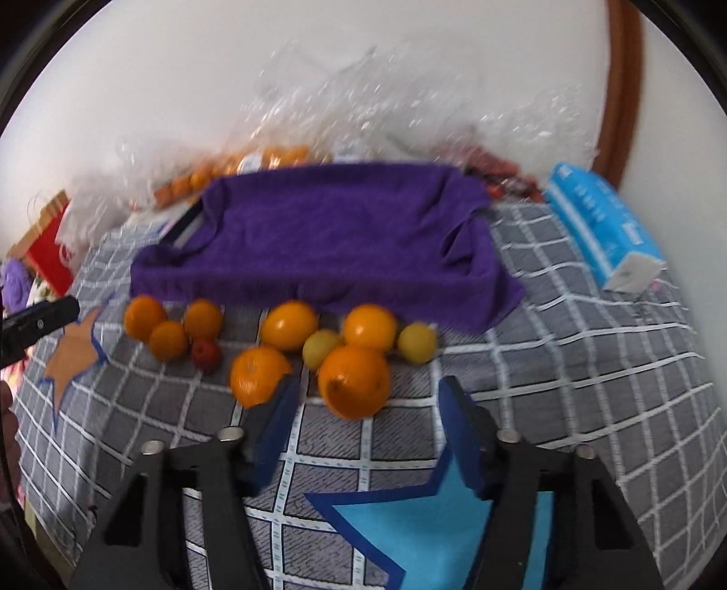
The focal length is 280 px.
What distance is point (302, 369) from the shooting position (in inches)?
7.06

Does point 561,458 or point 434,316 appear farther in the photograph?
point 434,316

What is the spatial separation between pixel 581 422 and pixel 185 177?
1.987 ft

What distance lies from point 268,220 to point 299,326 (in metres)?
0.178

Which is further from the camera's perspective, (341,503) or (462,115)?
(462,115)

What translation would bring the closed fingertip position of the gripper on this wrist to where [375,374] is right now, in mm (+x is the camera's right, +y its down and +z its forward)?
(2, -2, 15)

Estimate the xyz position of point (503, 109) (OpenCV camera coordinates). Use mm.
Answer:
(226, -336, 341)

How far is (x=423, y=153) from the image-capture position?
321 millimetres

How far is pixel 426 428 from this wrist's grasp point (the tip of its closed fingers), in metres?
0.049

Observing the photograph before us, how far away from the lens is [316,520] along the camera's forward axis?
11.0cm

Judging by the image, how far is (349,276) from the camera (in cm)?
18.3

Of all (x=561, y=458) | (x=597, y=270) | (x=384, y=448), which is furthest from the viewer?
(x=597, y=270)

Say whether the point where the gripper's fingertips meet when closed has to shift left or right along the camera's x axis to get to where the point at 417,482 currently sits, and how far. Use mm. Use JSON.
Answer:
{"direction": "right", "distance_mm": 25}

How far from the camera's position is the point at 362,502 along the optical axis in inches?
4.68

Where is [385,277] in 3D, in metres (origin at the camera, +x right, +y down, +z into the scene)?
(0.011, -0.021, 0.180)

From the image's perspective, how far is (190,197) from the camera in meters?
0.386

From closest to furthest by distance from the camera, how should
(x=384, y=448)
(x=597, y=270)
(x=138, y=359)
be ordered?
(x=384, y=448) → (x=138, y=359) → (x=597, y=270)

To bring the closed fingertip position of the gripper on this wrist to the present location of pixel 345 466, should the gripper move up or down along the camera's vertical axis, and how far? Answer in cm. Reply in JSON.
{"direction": "down", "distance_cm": 5.0}

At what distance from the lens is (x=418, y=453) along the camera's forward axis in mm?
140

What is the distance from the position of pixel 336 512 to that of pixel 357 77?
0.448 metres

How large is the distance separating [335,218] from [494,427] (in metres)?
0.257

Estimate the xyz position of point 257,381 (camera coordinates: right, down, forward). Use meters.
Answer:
(-0.063, 0.041, 0.146)

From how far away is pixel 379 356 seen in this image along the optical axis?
153 millimetres

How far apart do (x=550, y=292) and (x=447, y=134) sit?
0.246m

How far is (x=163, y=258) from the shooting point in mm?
237

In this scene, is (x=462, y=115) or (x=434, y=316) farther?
(x=462, y=115)

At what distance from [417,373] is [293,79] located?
0.424m
